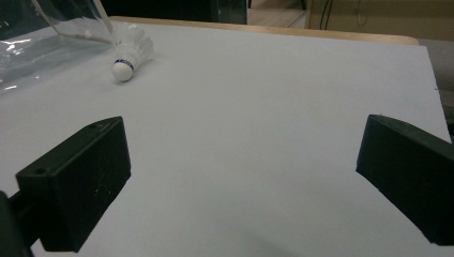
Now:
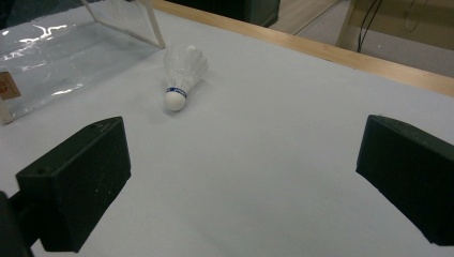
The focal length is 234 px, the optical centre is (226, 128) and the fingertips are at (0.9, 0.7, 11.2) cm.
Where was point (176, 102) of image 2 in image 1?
[123, 71]
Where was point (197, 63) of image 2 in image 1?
[140, 39]
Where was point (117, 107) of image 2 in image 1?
[72, 86]
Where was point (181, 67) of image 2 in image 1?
[124, 43]
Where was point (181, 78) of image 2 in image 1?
[126, 52]
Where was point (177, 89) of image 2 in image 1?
[122, 60]
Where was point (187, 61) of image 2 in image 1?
[130, 37]
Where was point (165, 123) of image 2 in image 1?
[113, 91]
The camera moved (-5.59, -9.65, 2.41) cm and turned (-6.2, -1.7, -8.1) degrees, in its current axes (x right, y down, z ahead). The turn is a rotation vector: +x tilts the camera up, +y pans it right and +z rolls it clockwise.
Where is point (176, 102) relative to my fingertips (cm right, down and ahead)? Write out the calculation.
Same point in image 1: (123, 71)
Lens distortion: small
With the camera's turn undone = (123, 71) rotated by (6.2, 1.7, 8.1) degrees = (139, 30)
Shift in y = 30 − 102 = -72 px
Pixels from centre = 30 − 128 = -98 px
Depth = (focal length × move down − pixels from centre × move ahead) ÷ shift = (234 × (-9.65) − (-98) × 2.41) ÷ (-72) = (-2258.1 − (-236.18)) ÷ (-72) = -2021.92 ÷ (-72) = 28.1 cm
Right of the camera = (x − centre x) × depth ÷ focal length = (176 − 226) × 28.1 ÷ 234 = -6.0 cm
Down from the camera = (y − centre y) × depth ÷ focal length = (102 − 128) × 28.1 ÷ 234 = -3.1 cm
Offset = (right, down, depth) − fingertips = (-6.0, -3.1, 28.1) − (0.9, 0.7, 11.2) = (-6.9, -3.8, 16.9) cm
Would the fingertips close on that exact spot? no
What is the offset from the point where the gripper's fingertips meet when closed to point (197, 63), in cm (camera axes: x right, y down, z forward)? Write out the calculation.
Same point in image 1: (140, 39)
Lens distortion: small
With the camera's turn undone = (140, 39) rotated by (6.2, 1.7, 8.1) degrees = (159, -2)
Shift in y = -2 − 63 = -65 px
Pixels from centre = -2 − 128 = -130 px
Depth = (focal length × move down − pixels from centre × move ahead) ÷ shift = (234 × (-9.65) − (-130) × 2.41) ÷ (-65) = (-2258.1 − (-313.3)) ÷ (-65) = -1944.8 ÷ (-65) = 29.9 cm
Right of the camera = (x − centre x) × depth ÷ focal length = (197 − 226) × 29.9 ÷ 234 = -3.7 cm
Down from the camera = (y − centre y) × depth ÷ focal length = (63 − 128) × 29.9 ÷ 234 = -8.3 cm
Offset = (right, down, depth) − fingertips = (-3.7, -8.3, 29.9) − (0.9, 0.7, 11.2) = (-4.6, -9.0, 18.7) cm
Would the fingertips close on that exact spot? no
